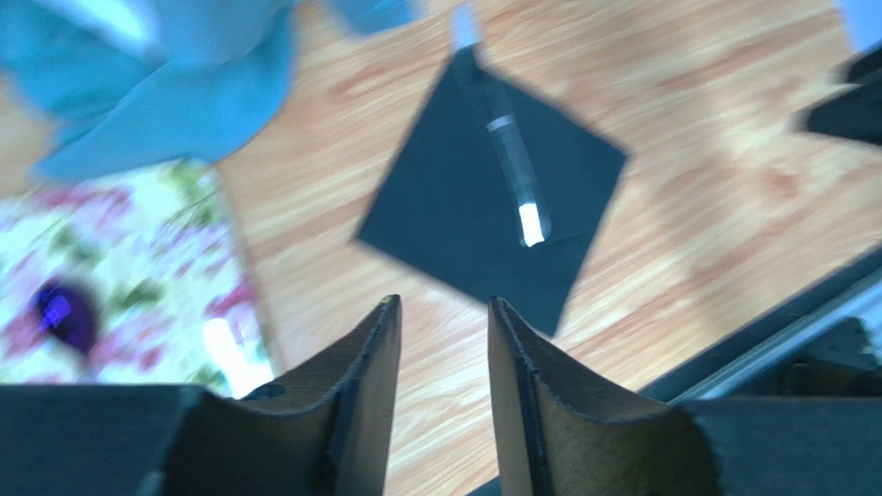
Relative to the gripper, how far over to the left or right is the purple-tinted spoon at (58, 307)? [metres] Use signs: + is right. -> -0.29
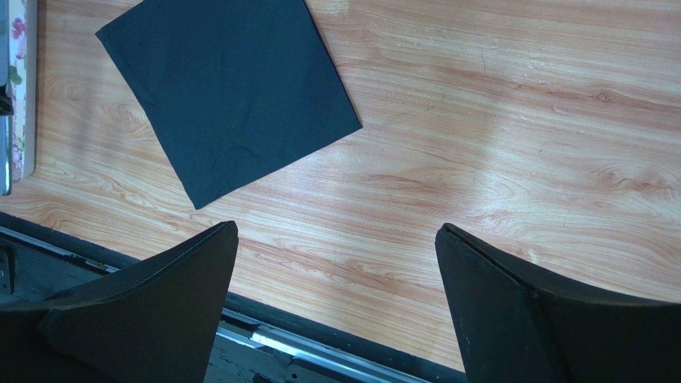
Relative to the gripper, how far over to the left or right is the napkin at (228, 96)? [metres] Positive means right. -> -0.10
